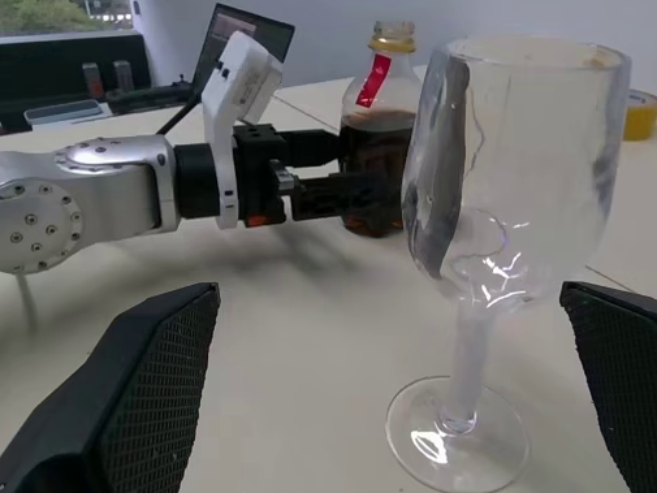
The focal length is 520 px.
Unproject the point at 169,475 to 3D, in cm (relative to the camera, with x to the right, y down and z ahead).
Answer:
(-2.3, 3.4, 7.4)

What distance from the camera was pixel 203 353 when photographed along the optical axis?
0.094 metres

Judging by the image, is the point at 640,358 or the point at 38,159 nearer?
the point at 640,358

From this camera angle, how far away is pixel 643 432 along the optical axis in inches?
2.97

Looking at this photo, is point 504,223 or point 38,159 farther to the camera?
point 38,159

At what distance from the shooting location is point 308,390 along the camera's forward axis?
26.6cm

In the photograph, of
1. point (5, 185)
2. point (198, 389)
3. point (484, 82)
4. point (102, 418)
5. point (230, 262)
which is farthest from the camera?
point (230, 262)

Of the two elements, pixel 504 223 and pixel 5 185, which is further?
pixel 5 185

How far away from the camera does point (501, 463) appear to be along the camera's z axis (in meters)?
0.229

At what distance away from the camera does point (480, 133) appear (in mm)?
154

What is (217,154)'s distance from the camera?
0.314 m

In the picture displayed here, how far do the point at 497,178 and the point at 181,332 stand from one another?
0.113 meters

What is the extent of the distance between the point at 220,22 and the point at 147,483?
915 millimetres

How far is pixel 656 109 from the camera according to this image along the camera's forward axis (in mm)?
565

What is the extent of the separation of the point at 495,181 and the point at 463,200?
12mm

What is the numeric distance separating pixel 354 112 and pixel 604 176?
8.20 inches

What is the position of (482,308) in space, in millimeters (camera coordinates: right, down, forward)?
(57, 23, 187)

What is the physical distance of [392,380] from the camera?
0.272m

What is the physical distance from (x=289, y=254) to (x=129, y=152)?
0.129 m

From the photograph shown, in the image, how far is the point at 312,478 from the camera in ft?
0.738

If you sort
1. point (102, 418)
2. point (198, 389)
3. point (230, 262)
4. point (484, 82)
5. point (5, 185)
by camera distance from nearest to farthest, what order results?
point (102, 418)
point (198, 389)
point (484, 82)
point (5, 185)
point (230, 262)

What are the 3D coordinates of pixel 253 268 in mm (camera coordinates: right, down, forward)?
(-53, 15, 362)

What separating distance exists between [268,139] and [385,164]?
3.42 inches
